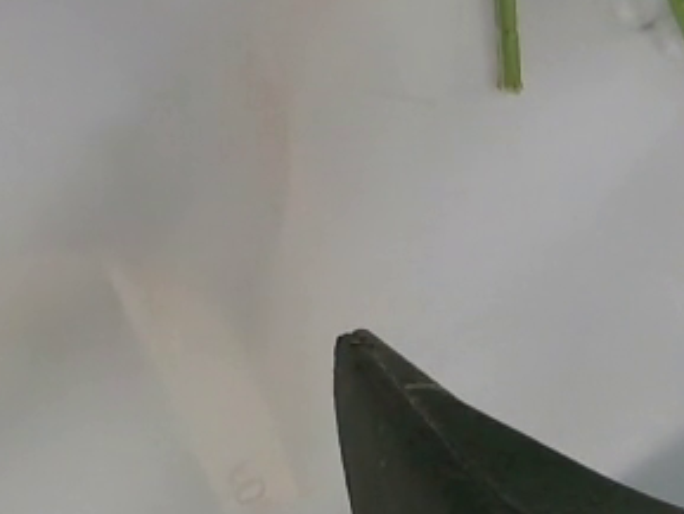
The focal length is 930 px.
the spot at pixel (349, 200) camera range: 270 millimetres
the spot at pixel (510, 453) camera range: 98 millimetres
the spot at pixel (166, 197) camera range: 248 millimetres
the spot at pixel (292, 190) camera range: 262 millimetres
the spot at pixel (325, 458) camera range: 309 millimetres
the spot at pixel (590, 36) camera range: 278 millimetres
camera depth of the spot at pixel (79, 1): 217 millimetres
